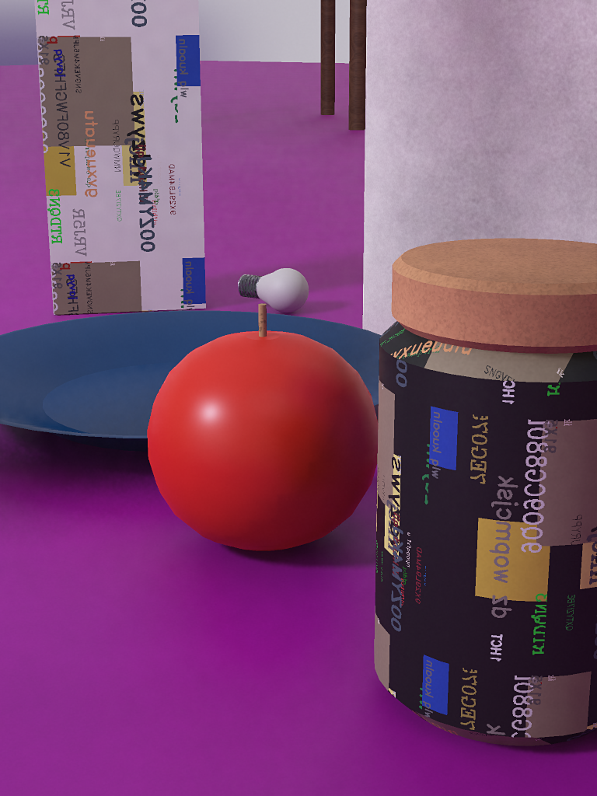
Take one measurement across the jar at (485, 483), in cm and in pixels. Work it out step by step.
Real size ~ 12.1 cm
Opposite edges: (485, 239), (485, 741)
Size in the image = 741 - 239 = 502 px
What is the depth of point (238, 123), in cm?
220.4
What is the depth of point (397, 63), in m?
0.623
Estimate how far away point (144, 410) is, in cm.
53.3
